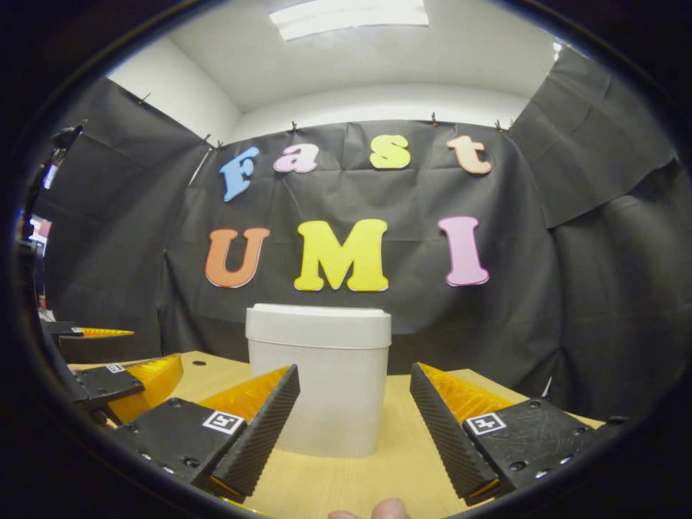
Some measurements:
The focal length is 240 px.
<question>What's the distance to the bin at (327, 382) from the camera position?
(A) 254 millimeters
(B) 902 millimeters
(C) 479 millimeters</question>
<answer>A</answer>
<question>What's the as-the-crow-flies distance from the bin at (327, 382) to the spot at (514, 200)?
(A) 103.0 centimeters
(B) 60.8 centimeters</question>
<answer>A</answer>
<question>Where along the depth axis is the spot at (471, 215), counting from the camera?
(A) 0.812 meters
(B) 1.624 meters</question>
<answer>A</answer>
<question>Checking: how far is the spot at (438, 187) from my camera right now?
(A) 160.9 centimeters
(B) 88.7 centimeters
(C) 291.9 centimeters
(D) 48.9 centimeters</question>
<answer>B</answer>
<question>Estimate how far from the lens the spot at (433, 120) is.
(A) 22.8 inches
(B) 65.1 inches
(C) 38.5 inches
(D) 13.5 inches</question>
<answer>C</answer>
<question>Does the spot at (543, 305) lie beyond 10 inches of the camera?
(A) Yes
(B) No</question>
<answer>A</answer>
